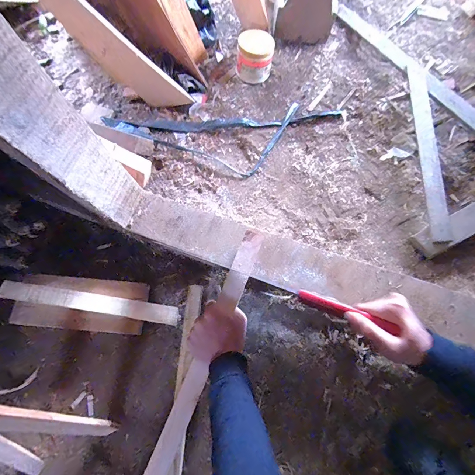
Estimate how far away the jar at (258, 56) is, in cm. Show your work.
Edge pixels: (255, 29), (255, 84)
Real span ≈ 15.5 cm
Apparent span = 84 - 29 = 55 px
Focal length ≈ 290 px
Distance from the camera = focal length * real span / apparent span = 290 * 15.5 / 55 = 81.7 cm
